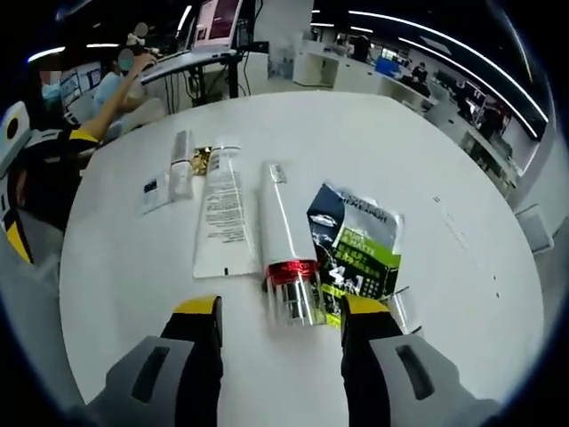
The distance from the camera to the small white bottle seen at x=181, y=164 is 205 mm.
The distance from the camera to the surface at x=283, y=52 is 2687 mm.
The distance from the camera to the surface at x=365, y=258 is 171 mm.
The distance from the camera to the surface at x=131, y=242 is 164 mm.
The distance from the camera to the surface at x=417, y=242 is 190 mm.
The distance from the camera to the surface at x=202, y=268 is 154 mm.
